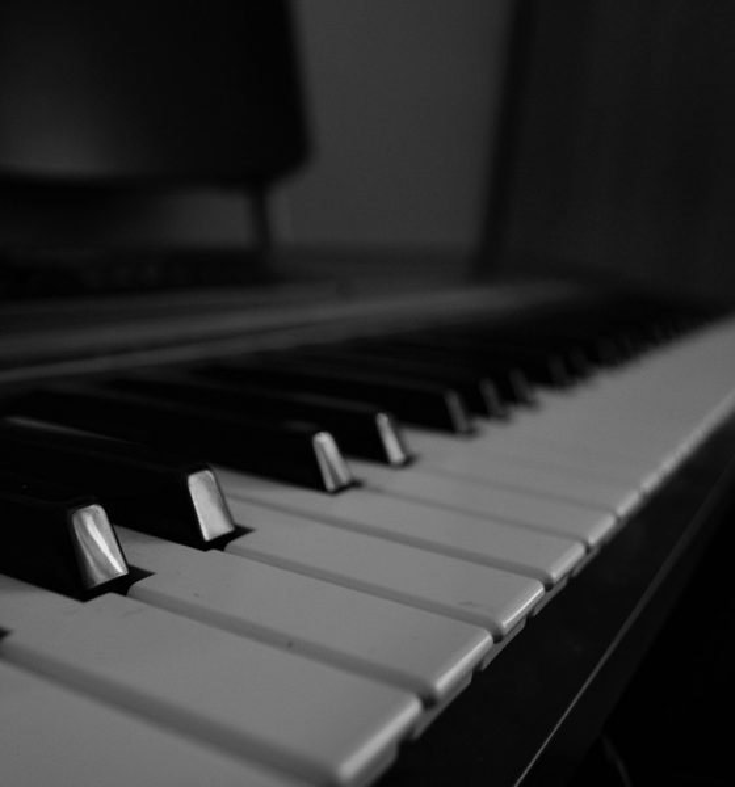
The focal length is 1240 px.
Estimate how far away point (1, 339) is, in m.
0.27
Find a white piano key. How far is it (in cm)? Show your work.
Pixel: (310, 617)
Endpoints: (129, 559), (475, 666)
Size in pixels = sqrt((475 - 129)^2 + (666 - 559)^2) = 362 px
Actual size ≈ 5.3 cm
Distance = focal length * actual size / size in pixels = 1240 * 5.3 / 362 = 18.2 cm
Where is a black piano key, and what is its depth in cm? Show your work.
Pixel: (197, 433)
Endpoints: (16, 399), (347, 467)
Size in pixels = sqrt((347 - 16)^2 + (467 - 399)^2) = 338 px
Actual size ≈ 6.9 cm
Distance = focal length * actual size / size in pixels = 1240 * 6.9 / 338 = 25.3 cm
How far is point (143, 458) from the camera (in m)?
0.22
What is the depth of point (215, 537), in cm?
20.6
